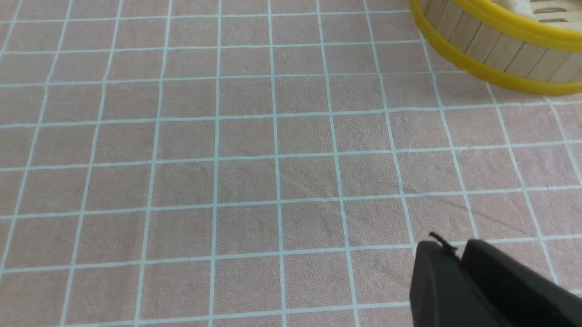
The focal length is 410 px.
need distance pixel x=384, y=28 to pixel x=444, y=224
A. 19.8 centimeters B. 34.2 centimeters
A
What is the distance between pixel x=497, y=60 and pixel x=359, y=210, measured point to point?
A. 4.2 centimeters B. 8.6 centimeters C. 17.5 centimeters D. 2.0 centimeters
C
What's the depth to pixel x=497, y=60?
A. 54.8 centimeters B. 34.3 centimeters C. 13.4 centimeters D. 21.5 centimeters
B
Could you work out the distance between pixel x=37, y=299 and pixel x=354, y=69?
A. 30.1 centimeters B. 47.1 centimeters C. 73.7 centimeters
A
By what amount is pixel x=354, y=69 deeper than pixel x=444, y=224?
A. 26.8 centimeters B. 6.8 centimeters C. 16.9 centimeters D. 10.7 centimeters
B
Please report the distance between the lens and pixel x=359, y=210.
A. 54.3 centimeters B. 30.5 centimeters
B
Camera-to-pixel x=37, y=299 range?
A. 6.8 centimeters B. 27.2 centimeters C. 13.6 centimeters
B
